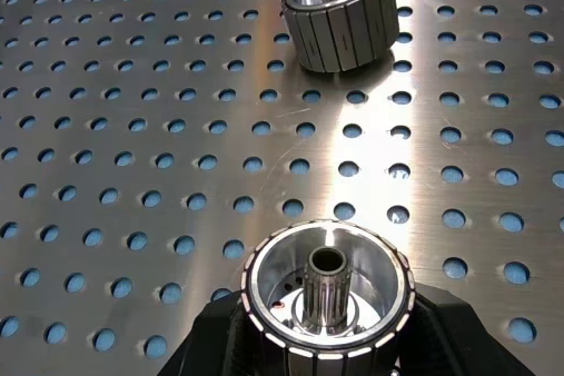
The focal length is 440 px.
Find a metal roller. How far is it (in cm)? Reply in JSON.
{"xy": [339, 11], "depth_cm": 14.1}
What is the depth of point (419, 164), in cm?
13.9
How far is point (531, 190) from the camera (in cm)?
13.1
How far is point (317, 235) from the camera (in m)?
0.11
